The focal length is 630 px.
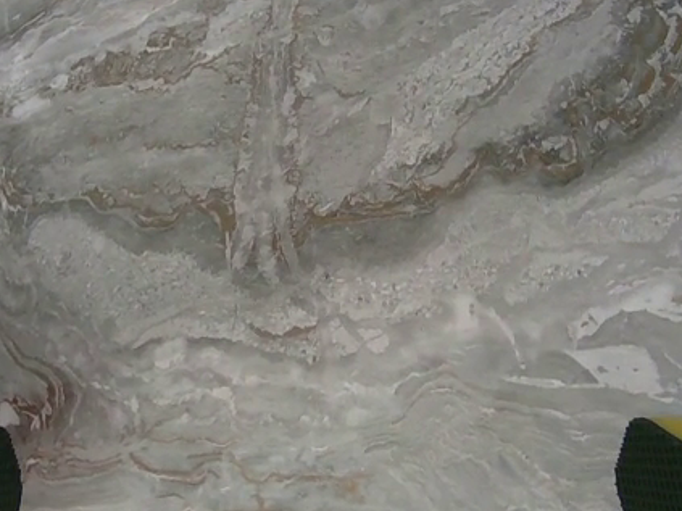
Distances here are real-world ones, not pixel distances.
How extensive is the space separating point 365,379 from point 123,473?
0.515 feet

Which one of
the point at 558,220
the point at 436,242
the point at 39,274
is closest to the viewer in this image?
the point at 558,220

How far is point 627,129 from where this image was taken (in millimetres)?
292

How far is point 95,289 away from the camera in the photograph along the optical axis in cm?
39.5

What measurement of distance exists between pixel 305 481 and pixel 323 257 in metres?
0.113

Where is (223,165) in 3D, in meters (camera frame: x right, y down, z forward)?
(-0.071, -0.055, 0.374)

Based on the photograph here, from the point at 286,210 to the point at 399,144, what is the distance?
0.238ft

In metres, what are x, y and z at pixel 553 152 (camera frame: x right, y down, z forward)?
(0.101, -0.050, 0.303)

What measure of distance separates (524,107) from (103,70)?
289mm

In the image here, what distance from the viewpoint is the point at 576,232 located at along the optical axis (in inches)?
11.51

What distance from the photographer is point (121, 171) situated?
40.4cm

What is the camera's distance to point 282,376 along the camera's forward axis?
335 millimetres

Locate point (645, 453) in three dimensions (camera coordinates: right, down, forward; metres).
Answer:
(0.042, 0.028, 0.091)

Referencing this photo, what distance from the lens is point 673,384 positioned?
268 mm

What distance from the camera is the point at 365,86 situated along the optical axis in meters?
0.347

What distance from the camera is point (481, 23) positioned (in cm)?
32.8

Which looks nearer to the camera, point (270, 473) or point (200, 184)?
point (270, 473)

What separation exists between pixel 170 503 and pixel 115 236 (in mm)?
164

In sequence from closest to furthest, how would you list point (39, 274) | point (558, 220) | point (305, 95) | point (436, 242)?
point (558, 220) → point (436, 242) → point (305, 95) → point (39, 274)

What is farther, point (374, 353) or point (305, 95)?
point (305, 95)

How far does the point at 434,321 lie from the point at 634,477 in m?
0.216

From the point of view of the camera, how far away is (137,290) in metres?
0.382

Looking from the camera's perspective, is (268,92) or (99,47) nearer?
(268,92)
